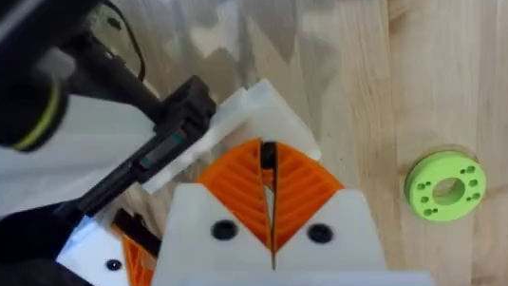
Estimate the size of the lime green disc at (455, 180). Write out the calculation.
Actual size: about 8.6 cm
Opposite edges: (410, 203), (481, 168)
Size in pixels = sqrt((481 - 410)^2 + (203 - 168)^2) = 79 px
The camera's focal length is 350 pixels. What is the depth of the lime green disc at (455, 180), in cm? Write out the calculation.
Depth = focal length * actual size / size in pixels = 350 * 8.6 / 79 = 38.1 cm
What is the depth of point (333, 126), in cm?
38.7
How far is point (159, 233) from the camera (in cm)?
44.1
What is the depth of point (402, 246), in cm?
46.1
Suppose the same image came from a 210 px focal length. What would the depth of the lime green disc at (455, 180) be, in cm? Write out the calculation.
Depth = focal length * actual size / size in pixels = 210 * 8.6 / 79 = 22.9 cm
